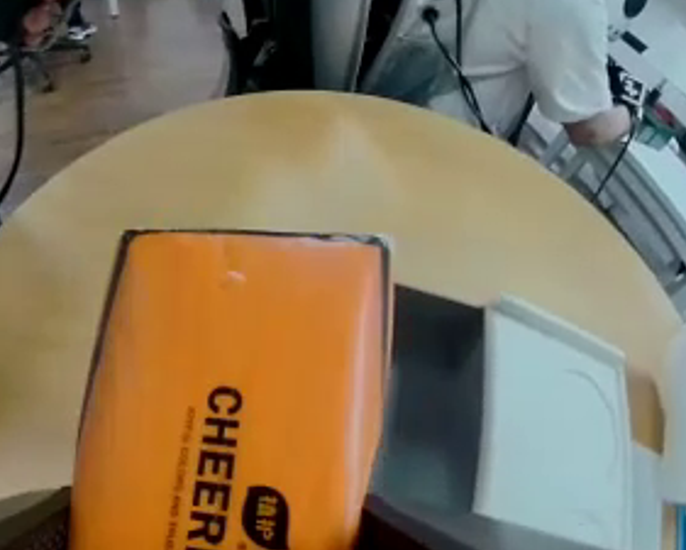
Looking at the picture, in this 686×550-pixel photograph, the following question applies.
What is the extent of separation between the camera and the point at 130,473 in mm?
51

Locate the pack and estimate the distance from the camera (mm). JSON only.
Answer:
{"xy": [230, 436], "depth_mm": 58}

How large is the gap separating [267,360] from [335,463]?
0.88 inches

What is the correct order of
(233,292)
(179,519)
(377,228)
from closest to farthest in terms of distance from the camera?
1. (179,519)
2. (233,292)
3. (377,228)

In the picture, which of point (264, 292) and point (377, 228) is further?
point (377, 228)

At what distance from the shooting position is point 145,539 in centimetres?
4.7

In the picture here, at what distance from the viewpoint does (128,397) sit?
0.06 m

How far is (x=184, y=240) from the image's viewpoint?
0.249 feet

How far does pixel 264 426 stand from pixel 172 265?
0.129 ft

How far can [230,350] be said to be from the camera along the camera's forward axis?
0.07 metres

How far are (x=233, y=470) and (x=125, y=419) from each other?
0.02m

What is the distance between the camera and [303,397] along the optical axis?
65 millimetres

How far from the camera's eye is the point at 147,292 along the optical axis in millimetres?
69

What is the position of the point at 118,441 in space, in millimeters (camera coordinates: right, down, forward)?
(-39, 30, 54)

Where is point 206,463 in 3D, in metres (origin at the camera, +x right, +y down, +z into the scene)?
(-0.022, 0.032, 0.055)

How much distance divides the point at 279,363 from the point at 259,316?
0.01 m

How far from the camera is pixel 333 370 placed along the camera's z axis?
0.07 metres

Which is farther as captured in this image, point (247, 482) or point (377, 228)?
point (377, 228)
